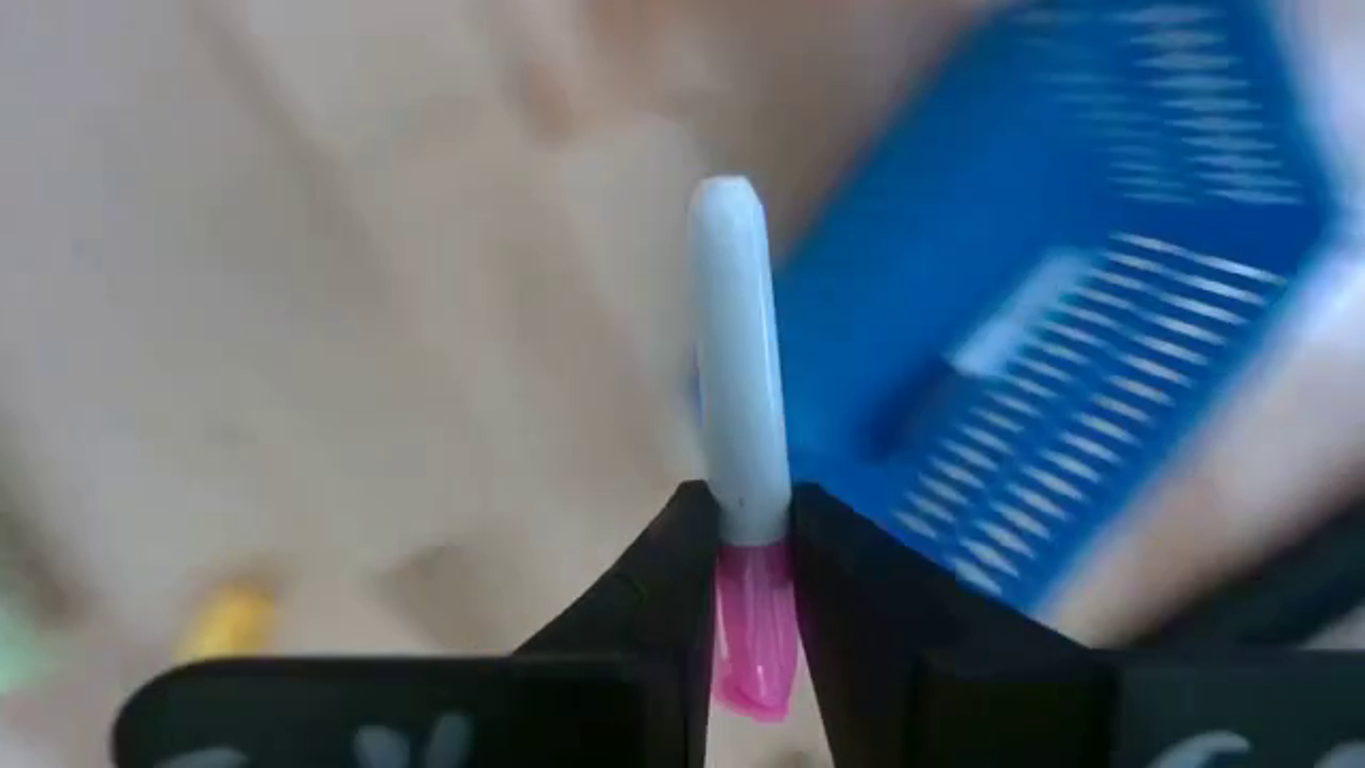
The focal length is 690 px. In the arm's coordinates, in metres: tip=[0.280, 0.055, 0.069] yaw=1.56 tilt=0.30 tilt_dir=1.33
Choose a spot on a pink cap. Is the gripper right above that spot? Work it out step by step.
Pink cap: at (756, 624)
Going straight down, the gripper lands at: (634, 331)
Offset right in the image ≈ -0.005 m, after correcting for the viewing angle (in raw pixels, the point is right of the landing spot)
Offset up in the image ≈ -0.010 m
Image right, in the arm's axes = (cos(yaw), sin(yaw)) = (cos(1.56), sin(1.56)) = (0.011, 1.000)
Image up, in the arm's axes = (-sin(yaw), cos(yaw)) = (-1.000, 0.011)
Move = offset right × image right + offset up × image up = -0.005 × (0.011, 1.000) + (-0.010) × (-1.000, 0.011) = (0.010, -0.005) m
Goal = tip + move = (0.280, 0.055) + (0.010, -0.005) = (0.290, 0.050) m
Length of the move = √(0.010² + (-0.005)²) = 0.011 m
Lined up (within 0.02 m)? 0.011 < 0.02, so yes
